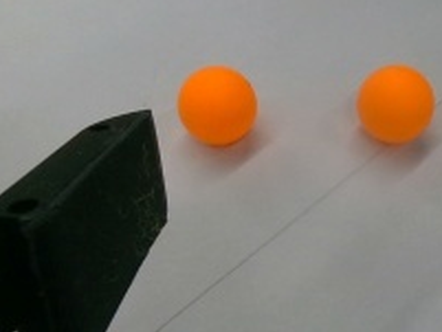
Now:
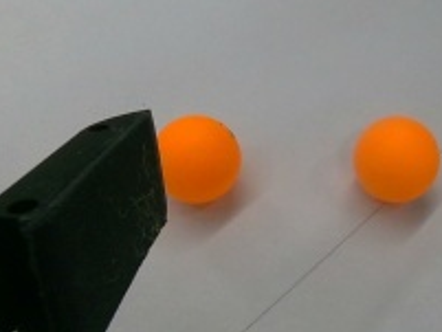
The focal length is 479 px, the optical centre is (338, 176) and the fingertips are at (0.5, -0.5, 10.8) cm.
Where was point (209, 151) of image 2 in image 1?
[228, 98]
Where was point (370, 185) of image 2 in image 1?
[372, 126]
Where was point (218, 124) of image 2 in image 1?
[237, 74]
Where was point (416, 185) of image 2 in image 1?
[414, 126]
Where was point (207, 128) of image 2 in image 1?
[227, 78]
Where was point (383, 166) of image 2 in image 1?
[384, 109]
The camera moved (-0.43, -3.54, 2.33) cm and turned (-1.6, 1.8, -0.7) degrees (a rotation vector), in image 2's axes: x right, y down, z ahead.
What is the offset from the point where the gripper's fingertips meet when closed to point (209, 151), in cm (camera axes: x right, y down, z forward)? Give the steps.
Same point in image 1: (228, 98)
Lens distortion: small
With the camera's turn undone = (228, 98) rotated by (1.6, -1.8, 0.7) degrees = (213, 82)
Shift in y = 82 - 151 = -69 px
Pixels from centre = 82 - 176 = -94 px
Depth = (focal length * move down - pixels from centre * move ahead) / shift = (479 * (-3.54) - (-94) * 2.33) / (-69) = (-1695.66 - (-219.02)) / (-69) = -1476.64 / (-69) = 21.4 cm
Right of the camera = (x - centre x) * depth / focal length = (209 - 338) * 21.4 / 479 = -5.8 cm
Down from the camera = (y - centre y) * depth / focal length = (151 - 176) * 21.4 / 479 = -1.1 cm
Offset = (right, down, depth) - fingertips = (-5.8, -1.1, 21.4) - (0.5, -0.5, 10.8) = (-6.3, -0.6, 10.6) cm
Between the fingers? no
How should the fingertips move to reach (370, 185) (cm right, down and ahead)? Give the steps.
Same point in image 1: (372, 126)
Lens distortion: small
With the camera's turn undone = (372, 126) rotated by (1.6, -1.8, 0.7) degrees = (358, 113)
Shift in y = 113 - 185 = -72 px
Pixels from centre = 113 - 176 = -63 px
Depth = (focal length * move down - pixels from centre * move ahead) / shift = (479 * (-3.54) - (-63) * 2.33) / (-72) = (-1695.66 - (-146.79)) / (-72) = -1548.87 / (-72) = 21.5 cm
Right of the camera = (x - centre x) * depth / focal length = (370 - 338) * 21.5 / 479 = 1.4 cm
Down from the camera = (y - centre y) * depth / focal length = (185 - 176) * 21.5 / 479 = 0.4 cm
Offset = (right, down, depth) - fingertips = (1.4, 0.4, 21.5) - (0.5, -0.5, 10.8) = (0.9, 0.9, 10.7) cm
Between the fingers? no
